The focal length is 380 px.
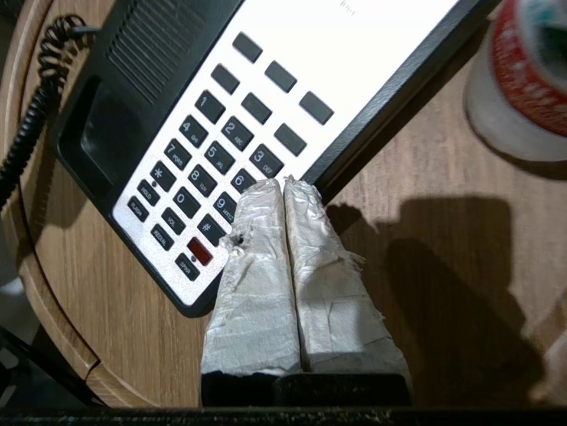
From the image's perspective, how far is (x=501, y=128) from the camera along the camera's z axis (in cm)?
15.2

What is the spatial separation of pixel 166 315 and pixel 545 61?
0.746 ft

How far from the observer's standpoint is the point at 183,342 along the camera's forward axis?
0.784 ft

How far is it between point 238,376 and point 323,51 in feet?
0.440

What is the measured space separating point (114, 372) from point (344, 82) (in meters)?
0.241

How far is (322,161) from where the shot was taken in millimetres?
162

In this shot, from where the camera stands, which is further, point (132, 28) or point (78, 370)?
point (78, 370)

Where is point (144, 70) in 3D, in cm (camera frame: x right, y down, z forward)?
(-7.2, -7.4, 19.1)

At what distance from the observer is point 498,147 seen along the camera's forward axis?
0.559ft

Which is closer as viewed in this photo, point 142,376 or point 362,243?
point 362,243

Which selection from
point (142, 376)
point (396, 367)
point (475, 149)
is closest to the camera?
point (396, 367)

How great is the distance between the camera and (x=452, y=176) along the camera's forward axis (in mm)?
190

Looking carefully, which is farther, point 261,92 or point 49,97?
point 49,97

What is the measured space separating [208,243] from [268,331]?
0.126 meters

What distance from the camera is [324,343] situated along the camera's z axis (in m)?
0.070

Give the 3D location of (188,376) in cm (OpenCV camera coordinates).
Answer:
(-6.1, 10.5, 23.9)

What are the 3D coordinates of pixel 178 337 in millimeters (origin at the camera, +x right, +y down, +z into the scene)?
(-68, 81, 240)

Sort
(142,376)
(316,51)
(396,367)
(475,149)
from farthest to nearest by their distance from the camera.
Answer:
(142,376) → (475,149) → (316,51) → (396,367)

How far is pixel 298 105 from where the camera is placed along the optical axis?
0.163 m

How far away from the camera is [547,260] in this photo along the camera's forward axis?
179mm

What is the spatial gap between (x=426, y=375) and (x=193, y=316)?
0.124 meters

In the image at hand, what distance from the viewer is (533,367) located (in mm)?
182

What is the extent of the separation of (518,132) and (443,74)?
0.056m
